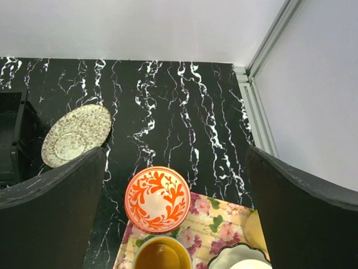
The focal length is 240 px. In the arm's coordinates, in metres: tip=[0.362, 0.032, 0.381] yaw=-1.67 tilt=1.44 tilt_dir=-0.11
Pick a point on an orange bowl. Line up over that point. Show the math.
Orange bowl: at (157, 198)
Where the gripper would land: (158, 232)
Error right in the image ≈ -0.002 m
Error up in the image ≈ 0.065 m
Image right, in the arm's axes = (cos(yaw), sin(yaw)) = (cos(-1.67), sin(-1.67)) = (-0.099, -0.995)
Image up, in the arm's axes = (-sin(yaw), cos(yaw)) = (0.995, -0.099)
Move = error right × image right + error up × image up = -0.002 × (-0.099, -0.995) + 0.065 × (0.995, -0.099) = (0.065, -0.004) m
Target = tip + move = (0.362, 0.032) + (0.065, -0.004) = (0.427, 0.028) m
Length of the move = √(0.065² + (-0.004)²) = 0.065 m
Lined up before moving (within 0.02 m)? 0.065 ≥ 0.02, so no
